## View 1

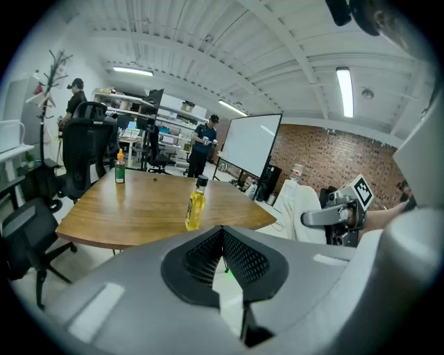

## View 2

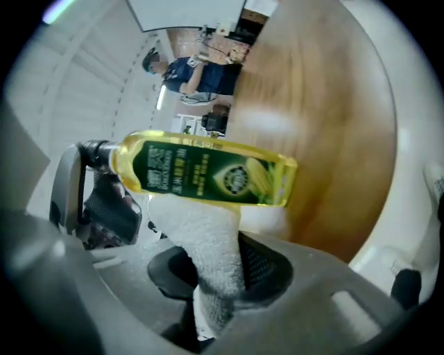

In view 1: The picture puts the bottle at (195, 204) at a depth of 0.32 metres.
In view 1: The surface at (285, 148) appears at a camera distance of 2.83 metres.
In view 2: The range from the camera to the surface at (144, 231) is 2.83 metres.
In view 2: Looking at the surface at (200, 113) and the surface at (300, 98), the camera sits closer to the surface at (300, 98).
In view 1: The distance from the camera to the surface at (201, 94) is 3.06 metres.
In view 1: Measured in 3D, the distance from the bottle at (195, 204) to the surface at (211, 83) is 3.70 metres.
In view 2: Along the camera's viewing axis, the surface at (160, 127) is 3.18 metres out.
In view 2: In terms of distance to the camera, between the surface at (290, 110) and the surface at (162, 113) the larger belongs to the surface at (162, 113).
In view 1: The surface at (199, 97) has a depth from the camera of 3.32 metres.
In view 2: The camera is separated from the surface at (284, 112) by 0.10 metres.
